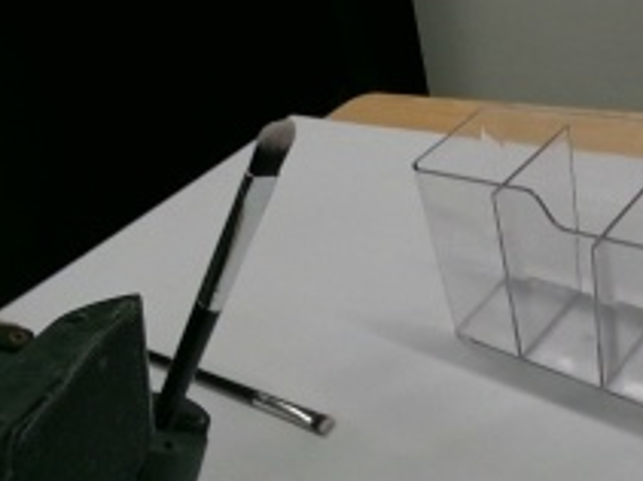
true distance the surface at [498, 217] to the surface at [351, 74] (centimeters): 142.2
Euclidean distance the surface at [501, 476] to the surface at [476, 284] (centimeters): 8.7
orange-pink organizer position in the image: no orange-pink organizer in view
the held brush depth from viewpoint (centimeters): 16.3
